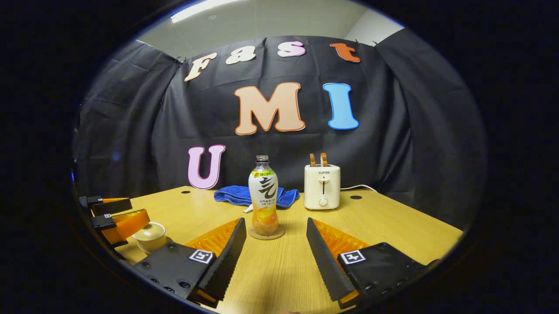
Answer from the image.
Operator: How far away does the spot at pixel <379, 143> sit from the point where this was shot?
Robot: roughly 597 mm
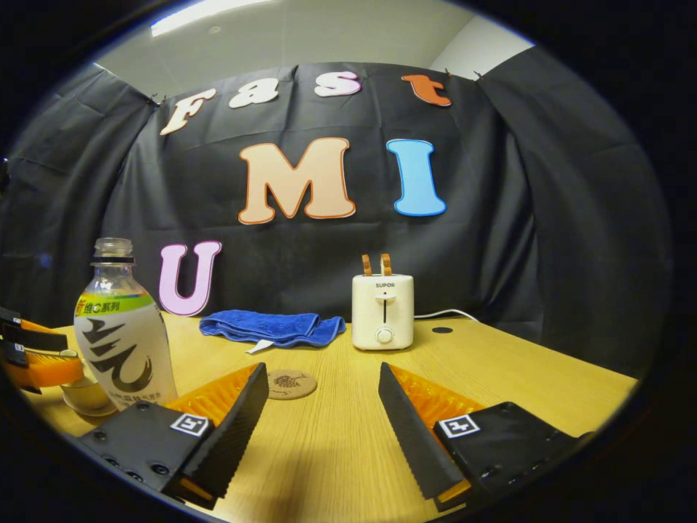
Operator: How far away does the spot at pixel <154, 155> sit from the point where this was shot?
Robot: roughly 697 mm
